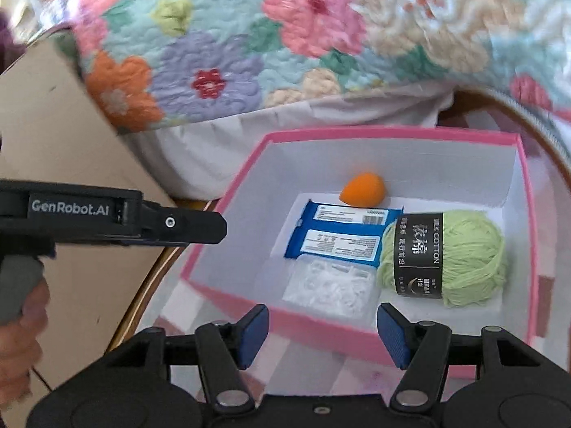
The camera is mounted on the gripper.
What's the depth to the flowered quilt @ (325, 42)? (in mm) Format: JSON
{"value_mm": 295}

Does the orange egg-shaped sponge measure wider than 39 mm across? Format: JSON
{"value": true}

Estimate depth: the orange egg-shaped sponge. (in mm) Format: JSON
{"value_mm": 330}

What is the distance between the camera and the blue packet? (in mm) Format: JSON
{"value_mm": 337}

